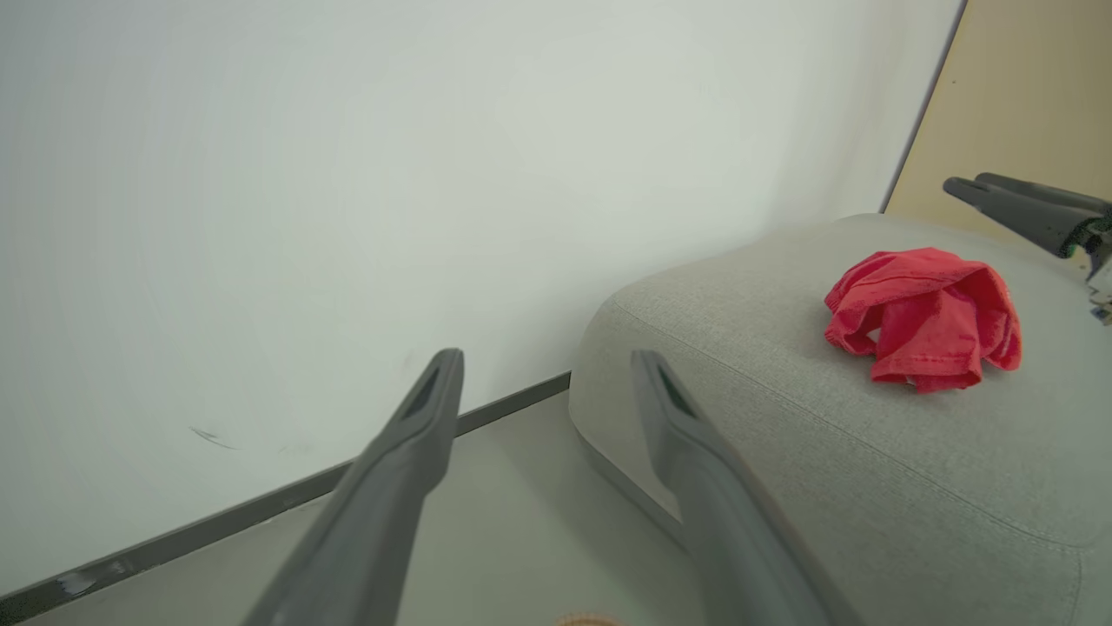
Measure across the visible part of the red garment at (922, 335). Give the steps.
Real span ≈ 14.1 cm
Edges: (916, 249), (927, 392)
Span in the image = sqrt((927 - 916)^2 + (392 - 249)^2) = 143 px
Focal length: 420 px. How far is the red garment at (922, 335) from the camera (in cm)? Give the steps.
Distance = focal length * real span / span in the image = 420 * 14.1 / 143 = 41.4 cm
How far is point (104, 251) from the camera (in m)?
0.408
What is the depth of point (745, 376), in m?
0.458
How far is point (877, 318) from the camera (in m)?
0.416
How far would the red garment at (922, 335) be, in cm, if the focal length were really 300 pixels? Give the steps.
Distance = focal length * real span / span in the image = 300 * 14.1 / 143 = 29.6 cm
